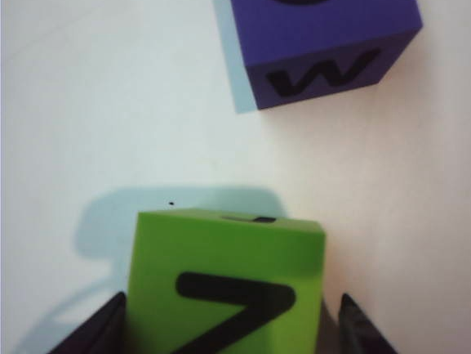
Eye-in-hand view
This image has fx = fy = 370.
Vertical offset of the purple end block w.r.t. gripper axis, end-effector frame.
[a] up by 6 cm
[b] down by 6 cm
=> [a]
Side of the purple end block with respect to the end effector: left or right?
[a] left
[b] right
=> [b]
Along the line the hand is pointing, how far ahead of the fingertips does the purple end block lie in cm?
=> 4 cm
